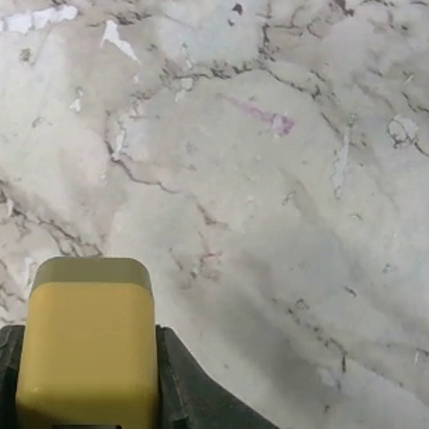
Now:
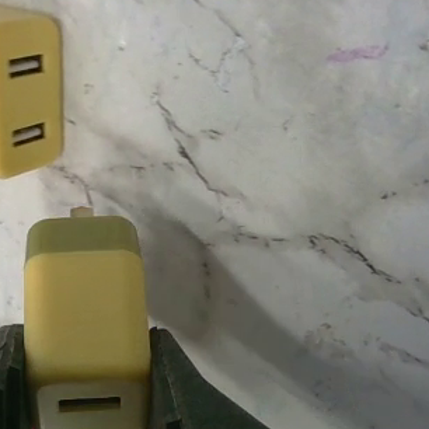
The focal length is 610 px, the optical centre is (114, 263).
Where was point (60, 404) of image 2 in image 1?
moved
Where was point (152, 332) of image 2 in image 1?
on the gripper
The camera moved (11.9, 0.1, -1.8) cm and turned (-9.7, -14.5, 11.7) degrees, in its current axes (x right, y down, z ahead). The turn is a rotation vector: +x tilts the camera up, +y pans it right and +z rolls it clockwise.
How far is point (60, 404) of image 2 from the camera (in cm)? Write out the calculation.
Match in image 1: it moved, so can't triangulate
Depth ≈ 13.0 cm
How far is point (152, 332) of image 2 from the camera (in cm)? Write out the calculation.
Match in image 1: it moves with the camera, so can't triangulate
Depth ≈ 13.6 cm
